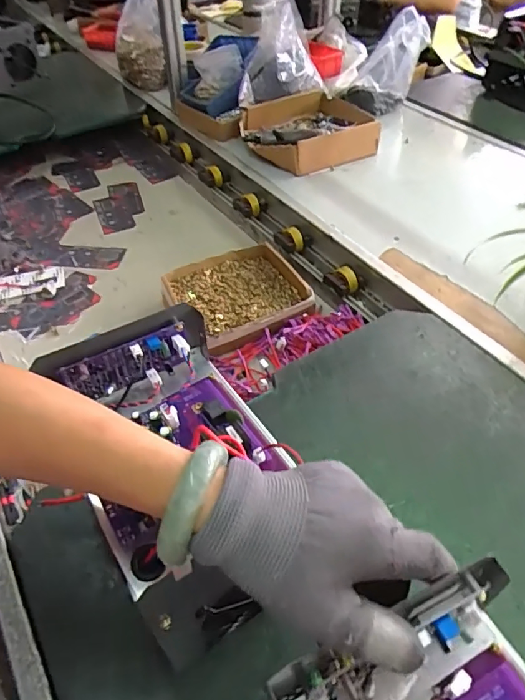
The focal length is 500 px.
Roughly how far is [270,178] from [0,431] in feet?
2.925

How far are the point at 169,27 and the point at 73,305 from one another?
173.8 centimetres

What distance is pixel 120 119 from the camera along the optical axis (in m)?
1.300

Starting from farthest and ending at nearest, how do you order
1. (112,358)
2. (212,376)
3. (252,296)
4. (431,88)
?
(431,88) > (252,296) > (212,376) > (112,358)

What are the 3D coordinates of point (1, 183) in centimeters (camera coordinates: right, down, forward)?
(-62.8, -40.2, 120.4)

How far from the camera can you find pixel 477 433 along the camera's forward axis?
58.5cm

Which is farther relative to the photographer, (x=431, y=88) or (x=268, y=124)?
(x=431, y=88)

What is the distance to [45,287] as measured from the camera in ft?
3.045

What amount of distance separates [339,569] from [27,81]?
5.011ft

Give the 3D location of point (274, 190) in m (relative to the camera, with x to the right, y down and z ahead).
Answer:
(0.024, -0.335, 1.053)

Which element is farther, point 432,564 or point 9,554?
point 9,554

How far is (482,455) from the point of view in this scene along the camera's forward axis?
1.847 feet

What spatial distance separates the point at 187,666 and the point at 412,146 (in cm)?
134.8

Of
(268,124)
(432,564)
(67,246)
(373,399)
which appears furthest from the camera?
(268,124)

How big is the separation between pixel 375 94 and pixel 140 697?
4.051 feet

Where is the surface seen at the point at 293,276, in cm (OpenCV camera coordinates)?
(5.6, -13.0, 88.7)

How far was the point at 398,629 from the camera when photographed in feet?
0.811

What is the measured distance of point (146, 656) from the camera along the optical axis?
434 millimetres

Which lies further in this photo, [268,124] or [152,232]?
[268,124]

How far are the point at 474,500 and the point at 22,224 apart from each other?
1.059m

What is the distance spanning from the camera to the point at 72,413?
0.960 ft

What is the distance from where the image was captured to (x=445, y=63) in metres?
1.549

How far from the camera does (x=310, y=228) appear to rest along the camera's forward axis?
37.28 inches
